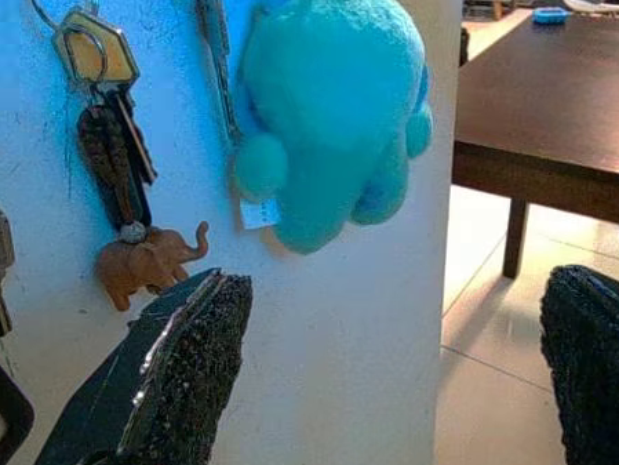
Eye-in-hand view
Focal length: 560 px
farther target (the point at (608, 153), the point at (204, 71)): the point at (608, 153)
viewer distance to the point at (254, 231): 215 millimetres
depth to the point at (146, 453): 71 millimetres
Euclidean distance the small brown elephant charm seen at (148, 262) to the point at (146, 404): 93 millimetres
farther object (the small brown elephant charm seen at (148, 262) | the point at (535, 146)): the point at (535, 146)
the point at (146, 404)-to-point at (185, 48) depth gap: 94 millimetres
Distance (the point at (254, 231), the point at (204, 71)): 65 millimetres
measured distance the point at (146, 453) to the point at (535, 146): 639 millimetres
